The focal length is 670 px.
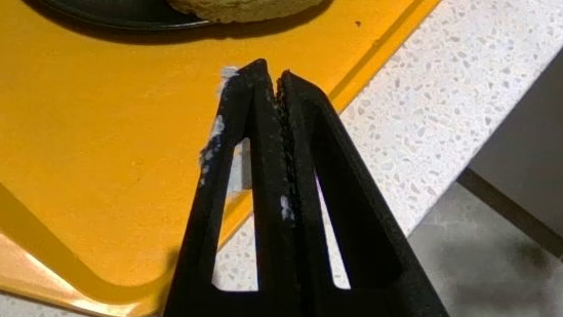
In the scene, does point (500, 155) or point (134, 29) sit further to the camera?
point (500, 155)

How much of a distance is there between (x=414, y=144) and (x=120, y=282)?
0.151 m

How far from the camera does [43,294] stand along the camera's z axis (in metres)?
0.267

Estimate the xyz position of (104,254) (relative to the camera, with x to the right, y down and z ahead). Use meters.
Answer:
(-0.079, 0.042, 0.294)

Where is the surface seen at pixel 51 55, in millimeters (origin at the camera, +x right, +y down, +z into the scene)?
(-116, -52, 326)

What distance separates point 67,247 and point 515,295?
3.397ft

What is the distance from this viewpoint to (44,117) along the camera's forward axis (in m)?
0.314

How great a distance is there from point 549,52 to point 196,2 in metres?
0.181

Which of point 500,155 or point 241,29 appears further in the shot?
point 500,155

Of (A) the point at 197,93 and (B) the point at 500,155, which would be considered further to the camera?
(B) the point at 500,155

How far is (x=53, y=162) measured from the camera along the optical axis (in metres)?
0.307

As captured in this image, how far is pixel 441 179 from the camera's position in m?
0.321

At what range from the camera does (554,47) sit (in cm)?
35.3

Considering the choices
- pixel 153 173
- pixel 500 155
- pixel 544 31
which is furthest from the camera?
pixel 500 155

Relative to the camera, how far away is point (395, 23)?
34.8cm

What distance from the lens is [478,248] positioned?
121.9 centimetres

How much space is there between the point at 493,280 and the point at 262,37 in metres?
0.971

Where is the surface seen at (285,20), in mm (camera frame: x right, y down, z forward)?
(1, -72, 345)

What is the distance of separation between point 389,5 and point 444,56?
0.040 metres

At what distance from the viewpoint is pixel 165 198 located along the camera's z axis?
0.305m

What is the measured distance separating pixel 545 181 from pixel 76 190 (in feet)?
2.900

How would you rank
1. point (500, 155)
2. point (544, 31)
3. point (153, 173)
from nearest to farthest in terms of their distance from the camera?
point (153, 173)
point (544, 31)
point (500, 155)

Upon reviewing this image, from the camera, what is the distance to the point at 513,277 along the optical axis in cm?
120.2
